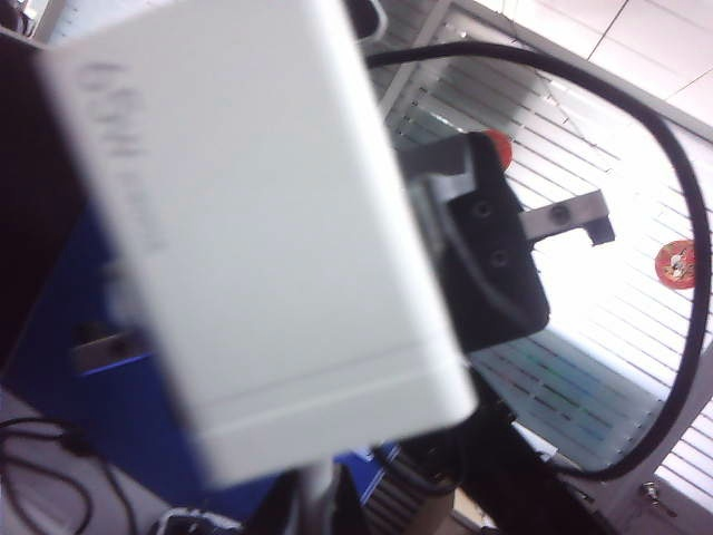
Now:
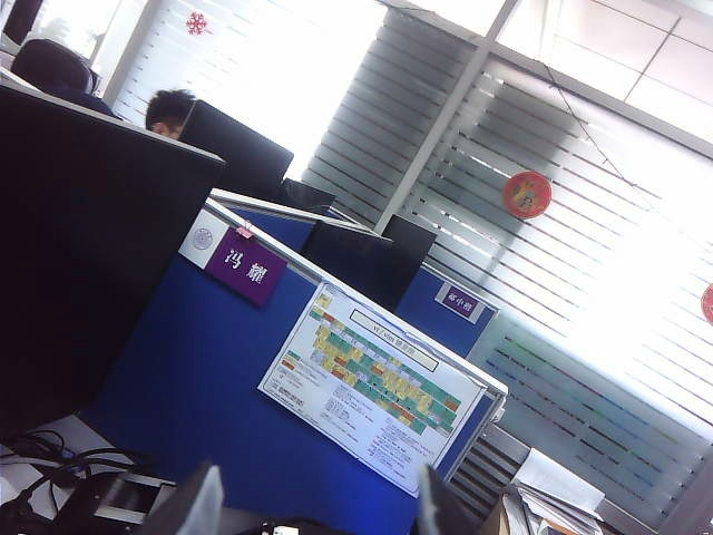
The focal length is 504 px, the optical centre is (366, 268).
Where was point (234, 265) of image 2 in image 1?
hidden
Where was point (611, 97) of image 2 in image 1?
[574, 55]
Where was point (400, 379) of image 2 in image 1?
hidden
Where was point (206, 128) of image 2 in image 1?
hidden
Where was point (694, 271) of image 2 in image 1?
[649, 233]
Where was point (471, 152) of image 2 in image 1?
[432, 108]
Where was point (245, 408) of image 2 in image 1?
hidden
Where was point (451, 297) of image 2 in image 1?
hidden
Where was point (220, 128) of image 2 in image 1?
hidden
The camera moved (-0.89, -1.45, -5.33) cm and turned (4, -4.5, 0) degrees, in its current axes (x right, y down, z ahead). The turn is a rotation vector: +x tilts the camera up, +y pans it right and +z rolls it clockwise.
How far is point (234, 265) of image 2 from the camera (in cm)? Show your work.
Match in image 1: hidden, so can't triangulate
Estimated depth ~ 83.2 cm
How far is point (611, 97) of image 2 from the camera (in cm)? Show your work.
Match in image 1: (574, 55)
Lens distortion: small
Without the rotation = (574, 55) rotated by (-4, 4.5, 0) degrees = (616, 89)
Parallax in y = 89 - 97 = -8 px, too small to triangulate
Estimated depth ~ 178.0 cm
